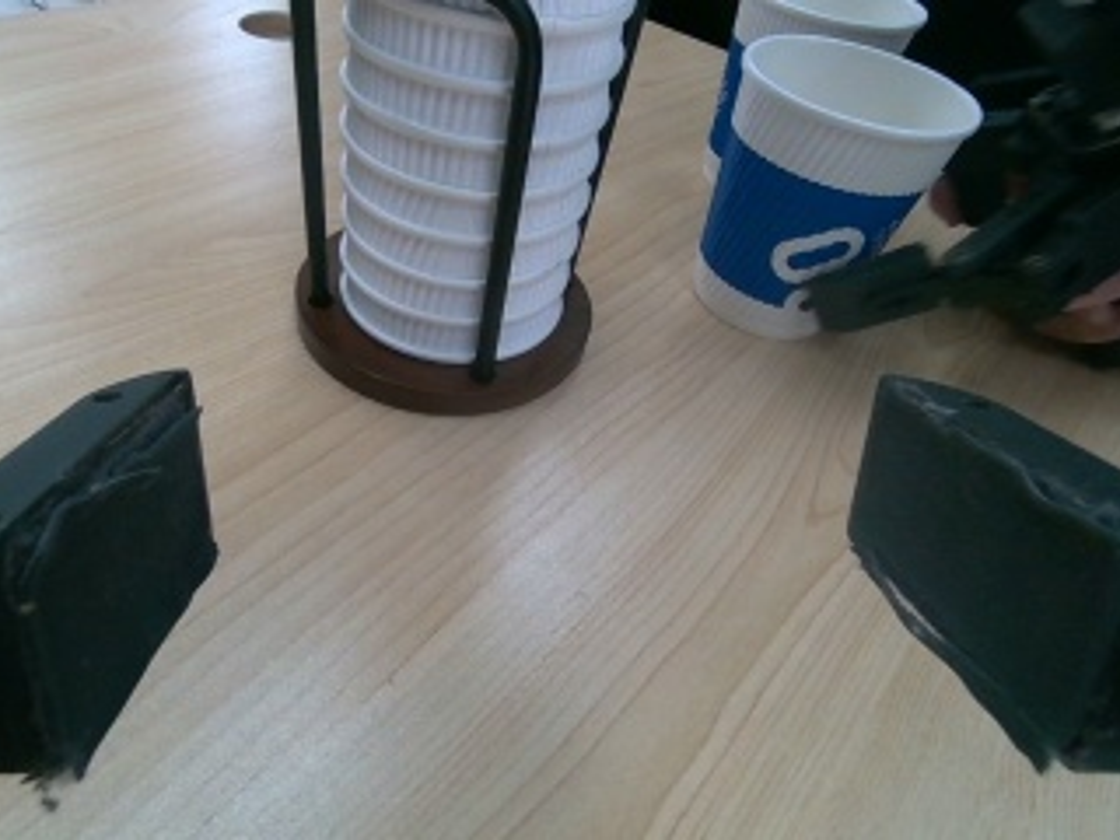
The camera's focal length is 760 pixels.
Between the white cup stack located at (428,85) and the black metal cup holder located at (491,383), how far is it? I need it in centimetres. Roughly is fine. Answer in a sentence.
My estimate is 9 cm.
